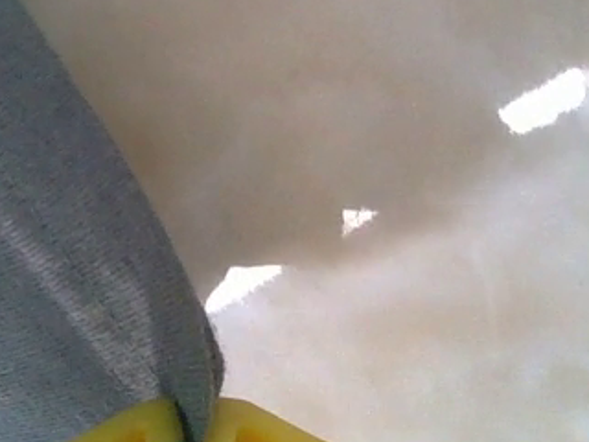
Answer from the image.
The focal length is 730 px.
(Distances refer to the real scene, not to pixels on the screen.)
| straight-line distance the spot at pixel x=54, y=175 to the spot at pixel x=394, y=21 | 5.3 centimetres |
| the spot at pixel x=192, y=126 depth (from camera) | 10.4 centimetres |
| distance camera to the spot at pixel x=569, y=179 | 11.0 centimetres |
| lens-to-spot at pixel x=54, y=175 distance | 10.4 centimetres |
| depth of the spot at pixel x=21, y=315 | 11.4 centimetres |
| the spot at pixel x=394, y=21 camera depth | 9.8 centimetres |
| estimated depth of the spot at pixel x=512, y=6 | 9.8 centimetres |
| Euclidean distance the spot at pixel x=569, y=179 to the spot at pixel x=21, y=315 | 8.6 centimetres |
